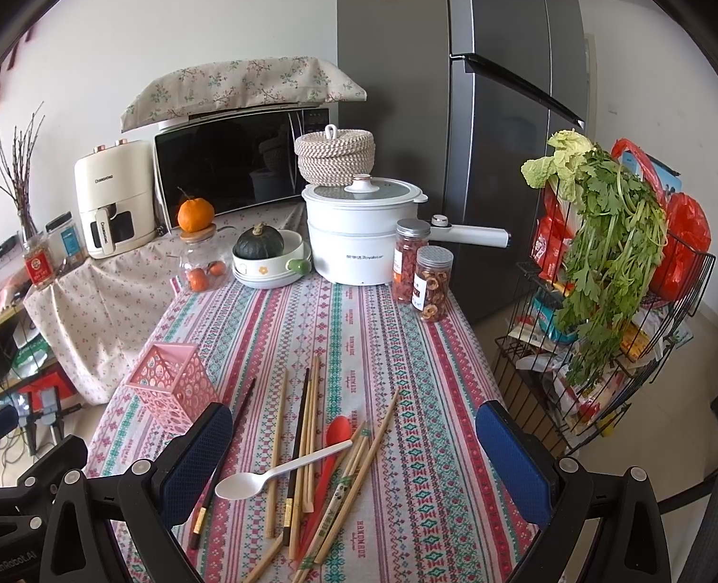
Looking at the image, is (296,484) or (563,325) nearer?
(296,484)

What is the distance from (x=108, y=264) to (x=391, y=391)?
74.3 centimetres

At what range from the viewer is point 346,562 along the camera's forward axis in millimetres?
176

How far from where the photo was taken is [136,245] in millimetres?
593

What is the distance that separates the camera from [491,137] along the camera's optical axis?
56.7cm

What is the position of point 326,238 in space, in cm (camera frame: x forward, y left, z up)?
(52.1, 5.8, 9.5)

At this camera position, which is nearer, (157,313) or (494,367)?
(494,367)

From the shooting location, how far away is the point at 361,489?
0.810ft

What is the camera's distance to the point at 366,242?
50.2cm

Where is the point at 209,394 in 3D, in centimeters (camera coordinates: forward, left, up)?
(31.8, 18.8, -12.6)

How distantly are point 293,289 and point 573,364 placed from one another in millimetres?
501

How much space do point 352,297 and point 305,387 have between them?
0.22 m

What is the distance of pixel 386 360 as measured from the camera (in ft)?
1.35

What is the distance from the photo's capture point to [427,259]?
0.43 metres

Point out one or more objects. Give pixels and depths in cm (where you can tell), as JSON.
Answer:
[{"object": "glass jar", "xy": [202, 266]}, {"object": "dark squash", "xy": [257, 244], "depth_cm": 53.5}, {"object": "red spoon", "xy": [335, 437], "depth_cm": 29.7}, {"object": "white plastic spoon", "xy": [240, 485], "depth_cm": 24.1}, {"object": "dark chopstick", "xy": [221, 461]}, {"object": "white electric pot", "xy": [361, 233], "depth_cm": 49.4}]

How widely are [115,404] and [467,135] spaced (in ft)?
2.73

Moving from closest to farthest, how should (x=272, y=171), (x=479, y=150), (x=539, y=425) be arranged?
(x=539, y=425) → (x=479, y=150) → (x=272, y=171)

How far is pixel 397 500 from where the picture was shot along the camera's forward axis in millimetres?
234
